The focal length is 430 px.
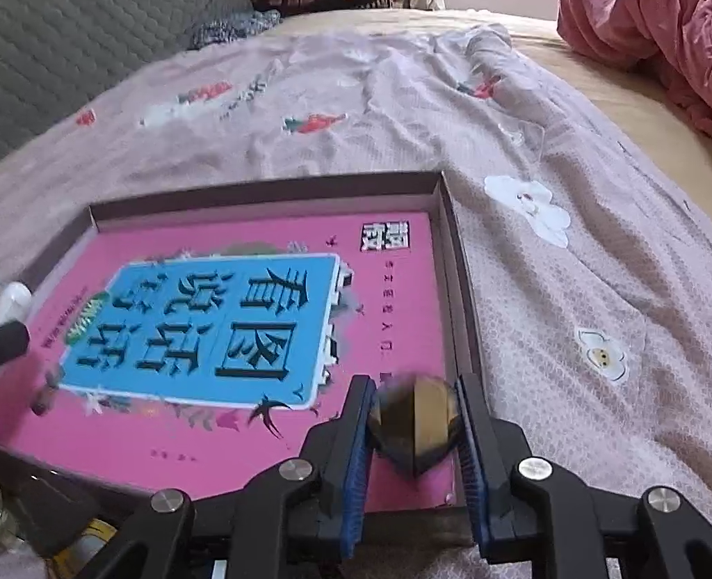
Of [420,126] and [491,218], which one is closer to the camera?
[491,218]

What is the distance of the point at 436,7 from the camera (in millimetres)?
2030

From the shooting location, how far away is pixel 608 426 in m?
0.16

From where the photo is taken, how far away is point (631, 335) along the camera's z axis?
20.0 cm

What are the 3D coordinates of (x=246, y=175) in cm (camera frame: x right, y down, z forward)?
(-10.4, -10.4, 38.0)

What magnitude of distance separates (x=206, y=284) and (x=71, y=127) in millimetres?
591

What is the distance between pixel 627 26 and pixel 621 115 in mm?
258

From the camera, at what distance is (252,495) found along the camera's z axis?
0.07 metres

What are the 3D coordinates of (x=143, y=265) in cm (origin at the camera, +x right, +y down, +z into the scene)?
(-15.6, -1.6, 28.5)

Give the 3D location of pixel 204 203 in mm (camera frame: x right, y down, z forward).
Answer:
(-119, -65, 312)

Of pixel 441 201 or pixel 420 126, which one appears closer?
pixel 441 201

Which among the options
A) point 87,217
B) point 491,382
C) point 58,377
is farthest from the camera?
point 87,217

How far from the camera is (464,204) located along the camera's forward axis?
0.977 feet

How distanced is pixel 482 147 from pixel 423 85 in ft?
0.70

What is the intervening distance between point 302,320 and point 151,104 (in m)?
0.60

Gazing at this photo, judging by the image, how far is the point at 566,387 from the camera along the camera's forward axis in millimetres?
172

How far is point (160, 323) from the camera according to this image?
0.23 m

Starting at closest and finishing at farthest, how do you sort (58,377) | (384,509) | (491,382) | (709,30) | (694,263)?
1. (384,509)
2. (491,382)
3. (58,377)
4. (694,263)
5. (709,30)

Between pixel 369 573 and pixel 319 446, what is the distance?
0.263 feet

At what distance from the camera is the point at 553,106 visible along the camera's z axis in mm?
394

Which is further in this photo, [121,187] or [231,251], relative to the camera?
[121,187]

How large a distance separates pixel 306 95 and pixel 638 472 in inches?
21.79

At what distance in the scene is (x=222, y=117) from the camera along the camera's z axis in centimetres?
50.9
